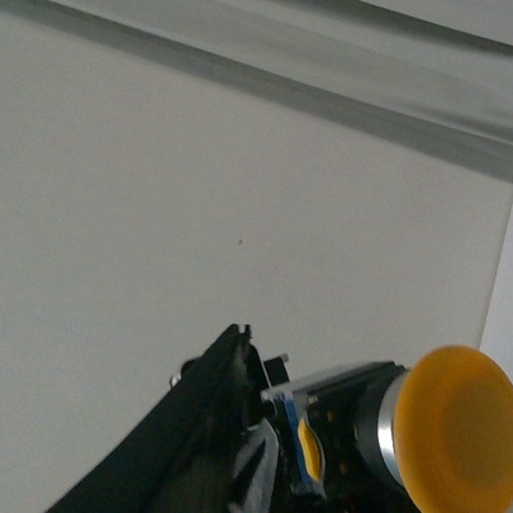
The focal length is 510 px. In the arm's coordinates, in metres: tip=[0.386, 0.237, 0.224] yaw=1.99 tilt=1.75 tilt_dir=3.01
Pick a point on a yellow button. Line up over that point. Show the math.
Yellow button: at (312, 452)
Spot straight below the gripper: (453, 359)
Error right in the picture ≈ -0.033 m
Error up in the picture ≈ 0.016 m (as if seen from straight overhead; perspective puts the point's pixel below the landing spot)
Picture right, in the arm's axes = (cos(yaw), sin(yaw)) = (cos(1.99), sin(1.99)) = (-0.407, 0.913)
Picture up, in the arm's axes = (-sin(yaw), cos(yaw)) = (-0.913, -0.407)
Move = error right * picture right + error up * picture up = -0.033 * (-0.407, 0.913) + 0.016 * (-0.913, -0.407) = (-0.001, -0.037) m
New position = tip + move = (0.386, 0.237) + (-0.001, -0.037) = (0.385, 0.200) m
Length of the move = sqrt((-0.001)^2 + (-0.037)^2) = 0.037 m
Lined up already (within 0.02 m)? 0.037 >= 0.02, so no
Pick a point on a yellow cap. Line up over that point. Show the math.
Yellow cap: at (459, 421)
Spot straight below the gripper: (453, 359)
Error right in the picture ≈ -0.010 m
Error up in the picture ≈ -0.007 m
Picture right, in the arm's axes = (cos(yaw), sin(yaw)) = (cos(1.99), sin(1.99)) = (-0.407, 0.913)
Picture up, in the arm's axes = (-sin(yaw), cos(yaw)) = (-0.913, -0.407)
Move = error right * picture right + error up * picture up = -0.010 * (-0.407, 0.913) + (-0.007) * (-0.913, -0.407) = (0.010, -0.006) m
New position = tip + move = (0.386, 0.237) + (0.010, -0.006) = (0.396, 0.231) m
Length of the move = sqrt(0.010^2 + (-0.006)^2) = 0.012 m
Lined up already (within 0.02 m)? 0.012 < 0.02, so yes
